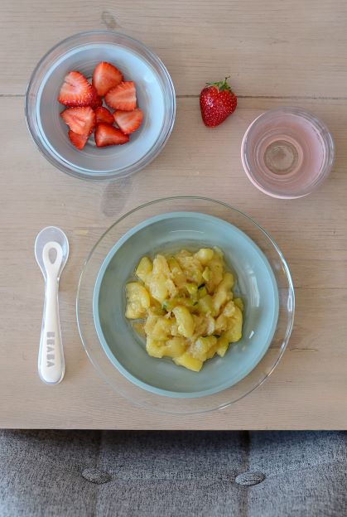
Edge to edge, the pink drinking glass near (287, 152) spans 3 inches.
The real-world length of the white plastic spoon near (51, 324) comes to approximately 5 inches.
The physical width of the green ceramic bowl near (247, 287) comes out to 6 inches.
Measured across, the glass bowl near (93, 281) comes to 8 inches.
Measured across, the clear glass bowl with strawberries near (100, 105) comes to 5 inches.
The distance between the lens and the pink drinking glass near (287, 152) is 30 inches.
